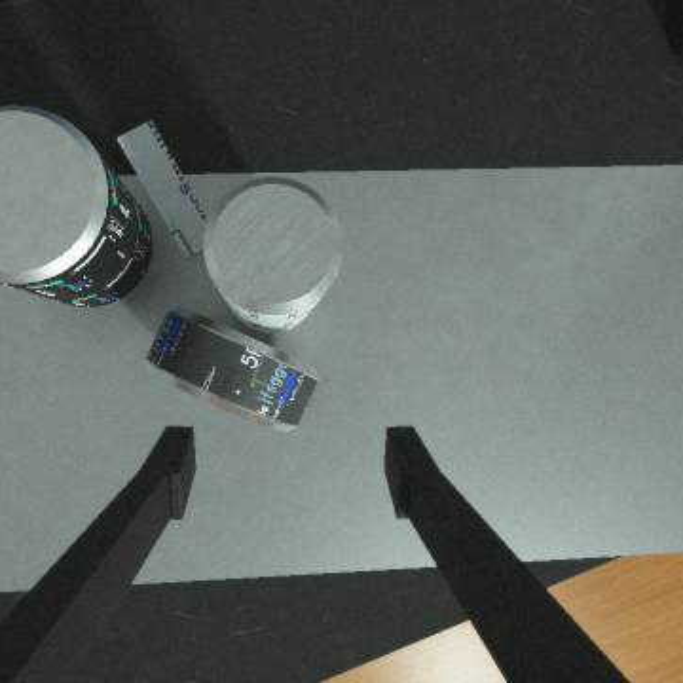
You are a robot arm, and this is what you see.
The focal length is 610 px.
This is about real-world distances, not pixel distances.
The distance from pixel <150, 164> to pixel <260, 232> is 159 millimetres.
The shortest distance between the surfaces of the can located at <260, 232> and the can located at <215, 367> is 7 millimetres.
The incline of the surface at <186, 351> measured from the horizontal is 30 degrees.
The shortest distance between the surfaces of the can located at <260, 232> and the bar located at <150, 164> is 14 millimetres.
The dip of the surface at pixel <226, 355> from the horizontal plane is 5 degrees.
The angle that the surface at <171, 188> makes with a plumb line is 90 degrees.
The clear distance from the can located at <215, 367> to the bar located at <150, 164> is 39 millimetres.
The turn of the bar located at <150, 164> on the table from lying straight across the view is 60 degrees.
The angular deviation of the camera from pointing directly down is 7 degrees.
